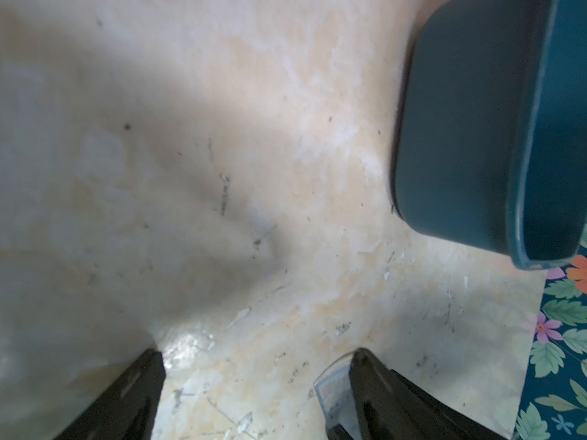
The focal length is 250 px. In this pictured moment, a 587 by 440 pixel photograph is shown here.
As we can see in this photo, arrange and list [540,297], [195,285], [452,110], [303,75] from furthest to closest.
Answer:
[540,297] → [452,110] → [303,75] → [195,285]

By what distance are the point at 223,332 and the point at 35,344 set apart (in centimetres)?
6.6

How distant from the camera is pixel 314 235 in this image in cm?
14.0

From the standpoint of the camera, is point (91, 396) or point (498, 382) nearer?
point (91, 396)

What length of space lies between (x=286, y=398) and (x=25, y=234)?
143mm

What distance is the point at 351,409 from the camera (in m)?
0.184

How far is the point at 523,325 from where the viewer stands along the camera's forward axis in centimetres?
51.9

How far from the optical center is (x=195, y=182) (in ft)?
0.308

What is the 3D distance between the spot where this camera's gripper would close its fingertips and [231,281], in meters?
0.033

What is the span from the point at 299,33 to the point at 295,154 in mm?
52

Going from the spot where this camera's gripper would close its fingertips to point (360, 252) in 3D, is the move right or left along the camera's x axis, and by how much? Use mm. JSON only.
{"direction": "right", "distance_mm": 55}

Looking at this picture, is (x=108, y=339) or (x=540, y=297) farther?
(x=540, y=297)

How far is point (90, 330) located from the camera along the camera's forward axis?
0.250 ft

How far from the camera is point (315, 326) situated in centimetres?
14.9

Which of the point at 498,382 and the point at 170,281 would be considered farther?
the point at 498,382

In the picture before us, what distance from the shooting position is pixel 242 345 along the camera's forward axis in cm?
11.7

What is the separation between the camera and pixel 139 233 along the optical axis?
0.272 feet

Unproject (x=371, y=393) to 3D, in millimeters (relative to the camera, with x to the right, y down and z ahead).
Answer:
(26, 56, 88)

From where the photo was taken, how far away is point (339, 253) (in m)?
0.155

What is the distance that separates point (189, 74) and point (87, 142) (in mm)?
42

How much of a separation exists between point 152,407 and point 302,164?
4.43 inches

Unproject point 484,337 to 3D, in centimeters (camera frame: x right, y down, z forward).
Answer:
(25.5, 15.0, 37.2)

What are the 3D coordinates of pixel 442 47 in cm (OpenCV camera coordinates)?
(8.6, -9.5, 15.8)

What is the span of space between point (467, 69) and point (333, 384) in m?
0.191

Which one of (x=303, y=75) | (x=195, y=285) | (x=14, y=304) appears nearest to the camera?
(x=14, y=304)

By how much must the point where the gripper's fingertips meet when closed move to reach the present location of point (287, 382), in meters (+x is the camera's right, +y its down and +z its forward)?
(0.009, 0.036, 0.046)

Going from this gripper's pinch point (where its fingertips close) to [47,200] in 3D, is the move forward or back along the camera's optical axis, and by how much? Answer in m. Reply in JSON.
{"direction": "back", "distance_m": 0.029}
